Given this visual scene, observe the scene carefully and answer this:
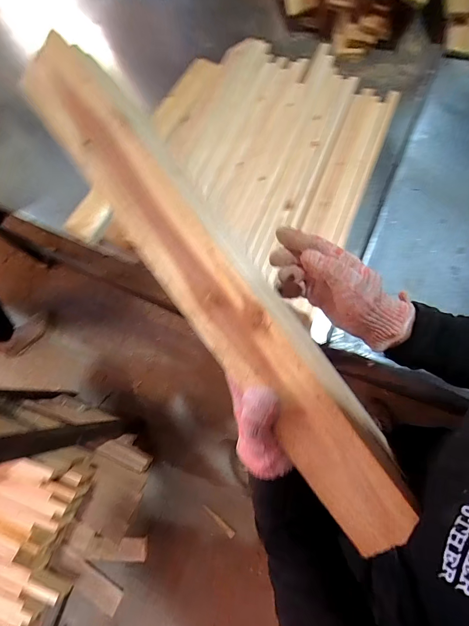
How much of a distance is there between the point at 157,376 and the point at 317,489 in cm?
108.2

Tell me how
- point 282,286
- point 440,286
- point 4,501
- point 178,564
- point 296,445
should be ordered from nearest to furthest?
point 296,445 → point 282,286 → point 440,286 → point 4,501 → point 178,564

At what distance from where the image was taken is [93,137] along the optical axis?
10.60 inches

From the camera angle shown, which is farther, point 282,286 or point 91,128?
point 282,286

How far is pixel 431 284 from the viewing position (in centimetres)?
54.7

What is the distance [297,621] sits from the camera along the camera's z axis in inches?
9.85

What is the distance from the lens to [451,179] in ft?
1.96

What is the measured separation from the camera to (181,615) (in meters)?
1.08

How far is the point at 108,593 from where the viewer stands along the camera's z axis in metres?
0.96

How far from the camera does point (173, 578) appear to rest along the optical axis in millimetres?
1103

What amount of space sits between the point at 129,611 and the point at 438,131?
1.63 meters

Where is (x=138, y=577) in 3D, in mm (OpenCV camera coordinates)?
(-328, 903, 1085)

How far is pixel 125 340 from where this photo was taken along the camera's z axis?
125.2 cm

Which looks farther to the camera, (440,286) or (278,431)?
(440,286)

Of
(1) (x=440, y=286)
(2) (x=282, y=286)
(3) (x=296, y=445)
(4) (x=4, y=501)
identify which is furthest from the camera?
(4) (x=4, y=501)

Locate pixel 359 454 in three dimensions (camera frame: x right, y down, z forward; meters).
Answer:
(0.095, 0.107, 0.240)

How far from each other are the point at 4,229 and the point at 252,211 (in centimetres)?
106.0

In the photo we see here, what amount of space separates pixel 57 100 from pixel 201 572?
1.36 meters

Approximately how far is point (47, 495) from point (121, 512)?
386 mm

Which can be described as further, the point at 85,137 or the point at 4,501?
the point at 4,501

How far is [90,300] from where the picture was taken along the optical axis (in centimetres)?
141.6

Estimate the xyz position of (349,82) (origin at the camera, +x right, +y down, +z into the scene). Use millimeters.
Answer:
(217, -432, 597)

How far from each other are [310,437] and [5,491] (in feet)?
2.33
